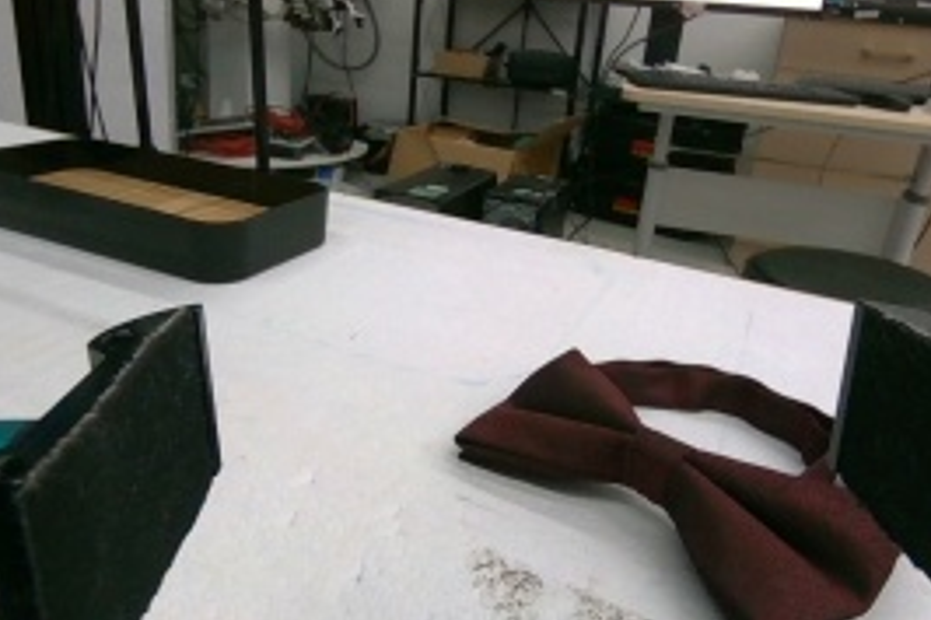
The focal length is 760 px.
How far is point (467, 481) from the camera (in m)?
0.23
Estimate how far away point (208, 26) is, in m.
2.75
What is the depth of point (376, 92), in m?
3.42
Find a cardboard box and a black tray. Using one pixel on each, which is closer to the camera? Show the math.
Cardboard box: pixel (509, 152), depth ≈ 257.0 cm
Black tray: pixel (204, 250), depth ≈ 34.8 cm
Depths: 34.8 < 257.0
Closer to the camera: black tray
